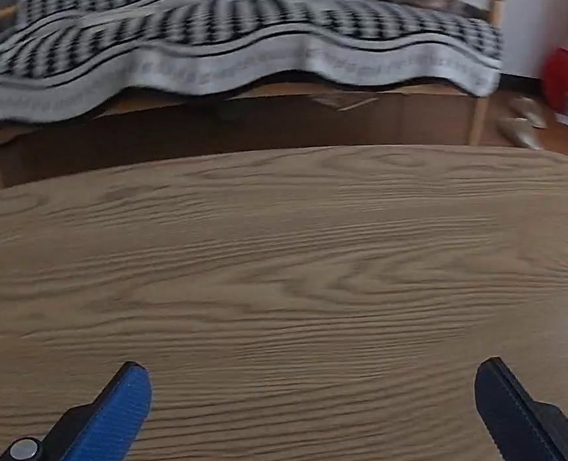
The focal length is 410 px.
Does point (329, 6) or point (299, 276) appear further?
point (329, 6)

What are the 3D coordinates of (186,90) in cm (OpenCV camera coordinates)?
(-25.0, -35.5, 96.5)

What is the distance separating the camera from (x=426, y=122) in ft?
5.11

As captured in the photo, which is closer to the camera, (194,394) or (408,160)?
(194,394)

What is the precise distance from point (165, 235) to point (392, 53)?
888mm

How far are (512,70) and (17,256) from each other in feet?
7.74

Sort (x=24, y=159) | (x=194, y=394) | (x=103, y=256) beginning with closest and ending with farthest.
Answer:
(x=194, y=394), (x=103, y=256), (x=24, y=159)

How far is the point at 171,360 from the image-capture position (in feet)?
0.84

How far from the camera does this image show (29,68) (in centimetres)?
85.6

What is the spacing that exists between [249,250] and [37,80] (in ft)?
3.01

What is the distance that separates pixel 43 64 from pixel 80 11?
1.609ft

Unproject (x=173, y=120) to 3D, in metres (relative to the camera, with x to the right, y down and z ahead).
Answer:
(-0.442, -0.441, 1.536)

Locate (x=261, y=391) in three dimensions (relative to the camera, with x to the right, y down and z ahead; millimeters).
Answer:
(-15, 101, 240)

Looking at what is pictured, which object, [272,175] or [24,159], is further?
[24,159]

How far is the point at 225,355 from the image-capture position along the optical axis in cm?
26.0

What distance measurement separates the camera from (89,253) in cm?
33.2

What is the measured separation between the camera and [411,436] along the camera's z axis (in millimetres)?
212

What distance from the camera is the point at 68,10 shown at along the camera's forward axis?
1169 mm

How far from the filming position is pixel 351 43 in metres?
0.96

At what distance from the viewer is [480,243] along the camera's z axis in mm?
343

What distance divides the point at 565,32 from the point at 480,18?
128.7 centimetres

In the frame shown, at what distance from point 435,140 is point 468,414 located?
137.0 centimetres

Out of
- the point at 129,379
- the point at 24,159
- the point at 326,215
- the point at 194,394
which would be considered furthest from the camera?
the point at 24,159
